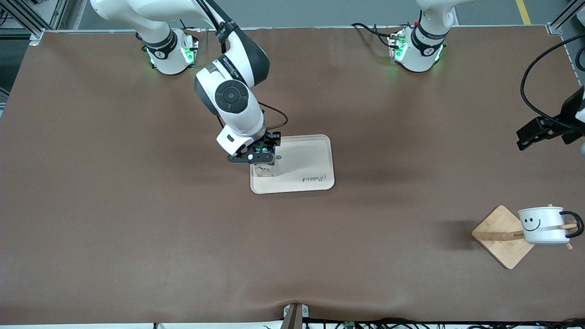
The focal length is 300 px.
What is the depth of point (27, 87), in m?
1.274
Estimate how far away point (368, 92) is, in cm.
123.6
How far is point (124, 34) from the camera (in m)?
1.369
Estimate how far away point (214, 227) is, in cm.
105.6
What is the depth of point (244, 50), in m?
0.652
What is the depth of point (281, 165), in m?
1.126
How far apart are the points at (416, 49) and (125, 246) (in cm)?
129.5
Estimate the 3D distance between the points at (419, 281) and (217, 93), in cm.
85.6
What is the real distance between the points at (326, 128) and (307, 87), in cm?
19.8
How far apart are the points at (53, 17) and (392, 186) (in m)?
2.829
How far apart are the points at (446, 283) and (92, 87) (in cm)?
155.0
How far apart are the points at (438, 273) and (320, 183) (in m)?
0.484
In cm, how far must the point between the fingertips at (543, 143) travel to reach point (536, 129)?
11.2
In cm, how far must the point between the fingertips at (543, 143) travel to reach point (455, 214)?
47.9
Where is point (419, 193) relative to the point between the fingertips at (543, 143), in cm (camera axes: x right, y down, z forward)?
-6.7, 15.0, 45.2
